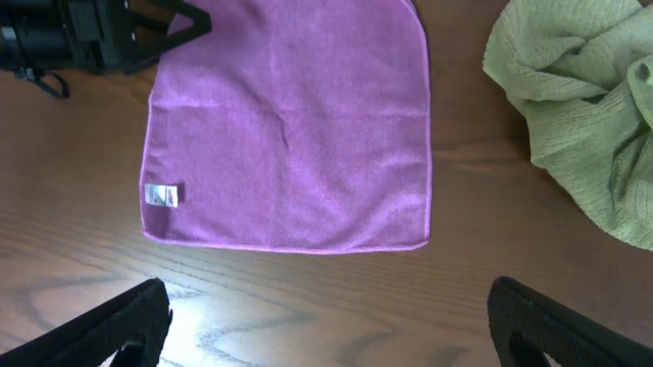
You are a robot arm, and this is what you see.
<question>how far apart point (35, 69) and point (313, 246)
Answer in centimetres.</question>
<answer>27.8cm</answer>
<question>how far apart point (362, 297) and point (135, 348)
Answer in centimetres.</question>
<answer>27.7cm</answer>
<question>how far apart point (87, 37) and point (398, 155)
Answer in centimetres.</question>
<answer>27.9cm</answer>
